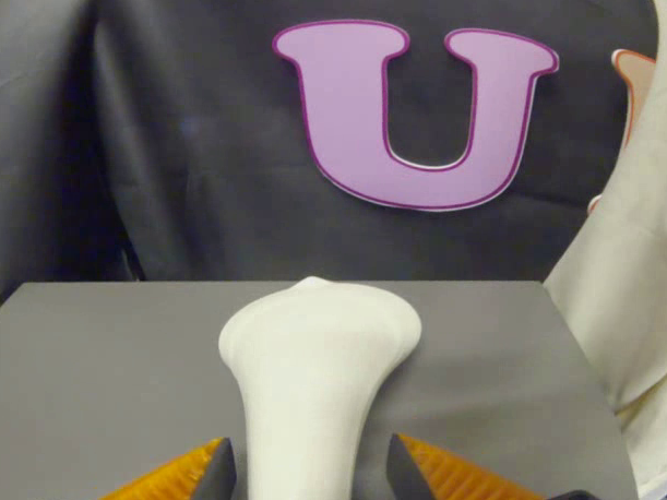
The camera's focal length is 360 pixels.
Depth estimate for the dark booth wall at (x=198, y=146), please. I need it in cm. That's 44.1 cm.
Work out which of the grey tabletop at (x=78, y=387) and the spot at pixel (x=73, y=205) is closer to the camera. The grey tabletop at (x=78, y=387) is nearer.
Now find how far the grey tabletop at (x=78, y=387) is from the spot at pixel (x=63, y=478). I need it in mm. Best guess: 75 mm.
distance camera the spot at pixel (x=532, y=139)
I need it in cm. The camera is 40.5 cm from the spot at pixel (x=532, y=139).
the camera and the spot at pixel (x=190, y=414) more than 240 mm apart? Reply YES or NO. NO.
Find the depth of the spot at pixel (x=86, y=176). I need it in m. 0.399 m, roughly.
